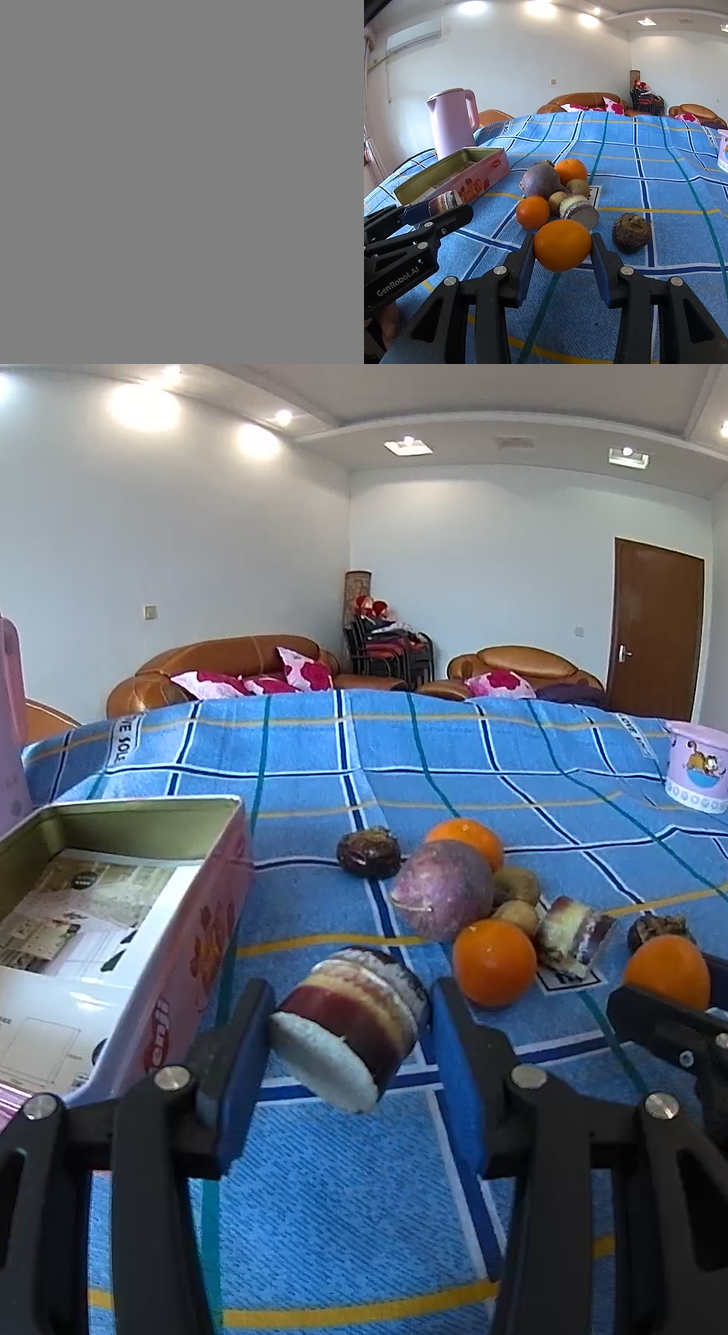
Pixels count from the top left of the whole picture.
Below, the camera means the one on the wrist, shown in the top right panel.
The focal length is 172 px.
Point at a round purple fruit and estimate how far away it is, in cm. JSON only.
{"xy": [540, 181], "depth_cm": 18.9}
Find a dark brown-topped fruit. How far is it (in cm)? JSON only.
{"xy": [632, 232], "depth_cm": 13.5}
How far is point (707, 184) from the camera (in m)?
0.193
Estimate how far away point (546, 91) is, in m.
2.432
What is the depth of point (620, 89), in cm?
334.1
